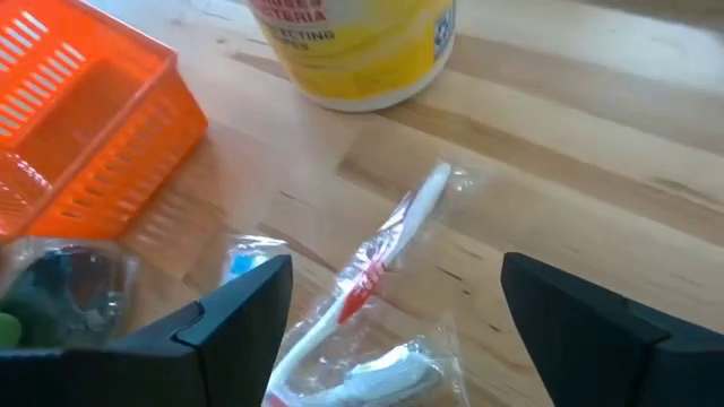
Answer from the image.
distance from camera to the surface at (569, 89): 193 mm
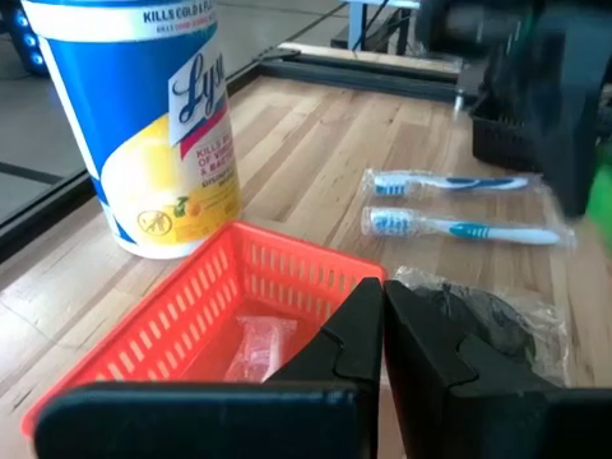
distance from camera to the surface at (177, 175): 287 mm
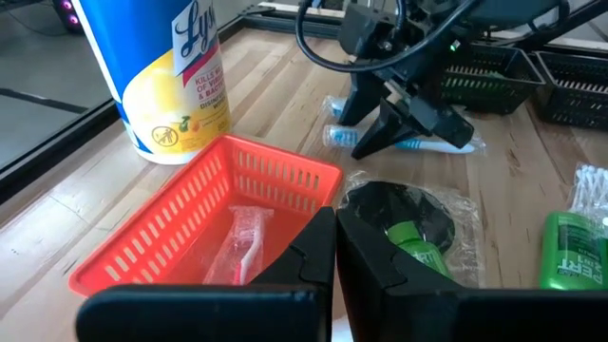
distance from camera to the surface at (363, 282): 71 mm
